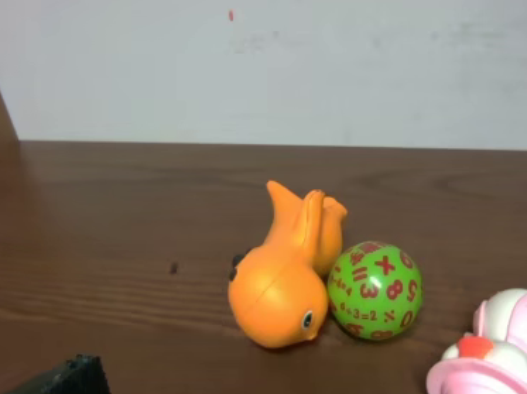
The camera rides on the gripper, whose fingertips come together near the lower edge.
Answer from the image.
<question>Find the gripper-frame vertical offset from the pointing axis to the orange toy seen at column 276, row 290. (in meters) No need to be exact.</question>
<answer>The TCP, moving up or down in gripper coordinates to center on the orange toy seen at column 276, row 290, needs to go 0.10 meters down.</answer>
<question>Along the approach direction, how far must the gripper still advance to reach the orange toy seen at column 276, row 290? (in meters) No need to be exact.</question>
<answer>0.17 meters.</answer>
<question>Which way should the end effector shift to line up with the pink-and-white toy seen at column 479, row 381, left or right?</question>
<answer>Right.</answer>
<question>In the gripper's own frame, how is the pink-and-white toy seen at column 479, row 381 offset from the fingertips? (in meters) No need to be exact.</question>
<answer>You'd move 0.09 meters right, 0.11 meters down and 0.11 meters forward.</answer>
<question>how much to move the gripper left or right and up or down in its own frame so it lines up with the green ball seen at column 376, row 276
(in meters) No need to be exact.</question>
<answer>Aligning the claw with the green ball seen at column 376, row 276 in the tool frame takes 0.04 meters right and 0.09 meters down.</answer>
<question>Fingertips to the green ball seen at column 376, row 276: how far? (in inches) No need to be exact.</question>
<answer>8 inches.</answer>
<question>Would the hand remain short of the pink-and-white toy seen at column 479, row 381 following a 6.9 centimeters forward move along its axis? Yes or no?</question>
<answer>Yes.</answer>
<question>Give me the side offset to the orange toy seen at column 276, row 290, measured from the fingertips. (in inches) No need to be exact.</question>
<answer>Left by 1 inch.</answer>
